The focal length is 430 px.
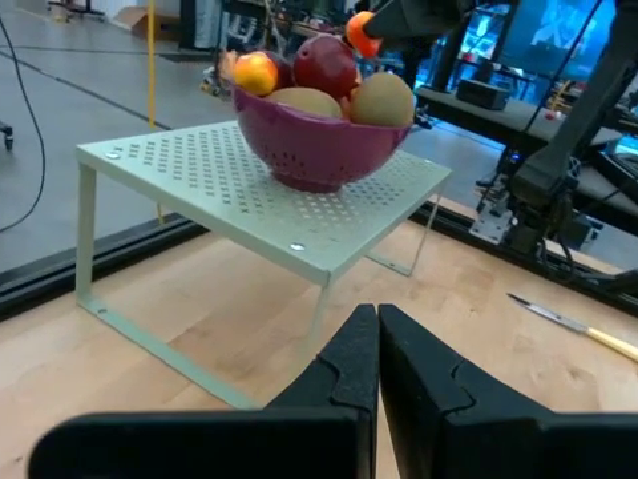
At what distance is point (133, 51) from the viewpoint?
5.103m

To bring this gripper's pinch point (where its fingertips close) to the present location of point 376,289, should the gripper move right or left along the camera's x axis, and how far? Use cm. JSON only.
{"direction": "right", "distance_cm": 5.8}

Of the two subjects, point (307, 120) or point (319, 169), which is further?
point (319, 169)

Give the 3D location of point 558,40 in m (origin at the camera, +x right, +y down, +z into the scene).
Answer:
(0.618, -0.512, 1.083)

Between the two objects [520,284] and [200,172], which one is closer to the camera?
[200,172]

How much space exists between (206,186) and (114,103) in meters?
3.735

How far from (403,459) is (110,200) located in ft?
8.173

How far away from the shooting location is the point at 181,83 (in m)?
4.590

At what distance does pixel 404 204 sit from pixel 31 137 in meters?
3.059

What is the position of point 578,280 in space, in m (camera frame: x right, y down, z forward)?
(0.398, 0.062, 0.641)

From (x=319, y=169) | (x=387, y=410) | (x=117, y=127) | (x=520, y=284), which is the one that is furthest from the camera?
(x=117, y=127)

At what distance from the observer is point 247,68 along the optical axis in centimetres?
30.9

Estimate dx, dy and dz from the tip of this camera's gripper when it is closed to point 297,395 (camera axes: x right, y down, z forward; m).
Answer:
(-0.017, 0.003, -0.046)

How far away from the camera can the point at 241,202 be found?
0.312 metres

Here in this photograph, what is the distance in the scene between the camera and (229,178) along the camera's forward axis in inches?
13.53

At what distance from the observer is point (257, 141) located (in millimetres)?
320

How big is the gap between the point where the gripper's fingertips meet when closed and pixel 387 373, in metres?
0.023

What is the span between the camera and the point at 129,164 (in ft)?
1.067

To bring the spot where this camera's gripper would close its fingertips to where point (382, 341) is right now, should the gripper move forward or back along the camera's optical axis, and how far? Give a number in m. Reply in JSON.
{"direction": "back", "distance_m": 0.024}

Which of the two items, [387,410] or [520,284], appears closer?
[387,410]

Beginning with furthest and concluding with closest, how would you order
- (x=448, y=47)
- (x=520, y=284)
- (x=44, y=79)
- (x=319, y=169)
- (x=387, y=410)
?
1. (x=44, y=79)
2. (x=448, y=47)
3. (x=520, y=284)
4. (x=319, y=169)
5. (x=387, y=410)

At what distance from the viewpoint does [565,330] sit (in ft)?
1.772

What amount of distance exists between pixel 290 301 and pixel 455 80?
96.7 cm

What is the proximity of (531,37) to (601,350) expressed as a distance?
2.766ft

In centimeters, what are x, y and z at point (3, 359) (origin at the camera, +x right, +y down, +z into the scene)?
(-24.3, 9.3, 33.6)

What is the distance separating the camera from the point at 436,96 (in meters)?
1.169

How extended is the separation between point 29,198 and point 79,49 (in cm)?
326.6
